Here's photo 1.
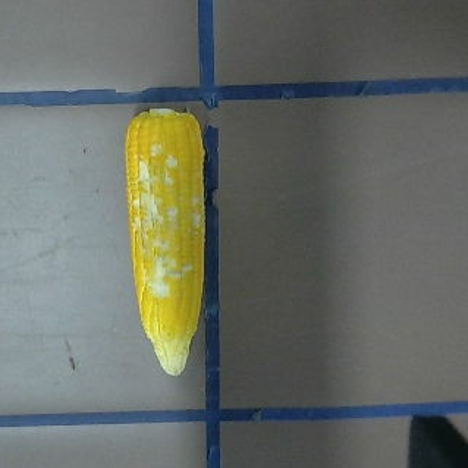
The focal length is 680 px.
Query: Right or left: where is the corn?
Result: left
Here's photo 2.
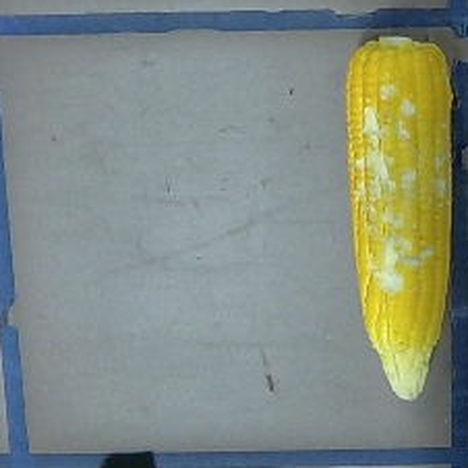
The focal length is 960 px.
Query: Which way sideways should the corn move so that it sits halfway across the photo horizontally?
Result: left
